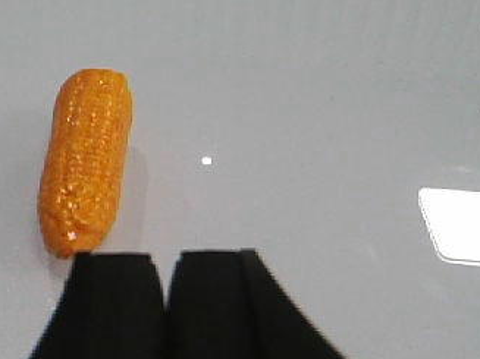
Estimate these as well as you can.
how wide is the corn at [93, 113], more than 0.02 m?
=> yes
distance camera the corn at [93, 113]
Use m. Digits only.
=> 0.376
